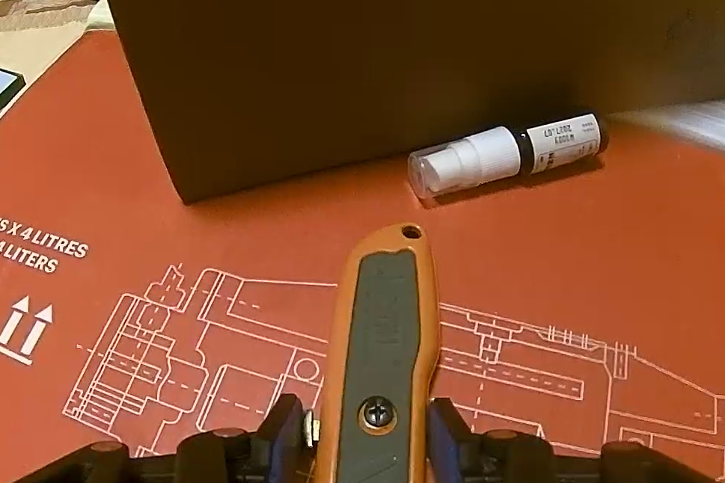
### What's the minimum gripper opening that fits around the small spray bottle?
20mm

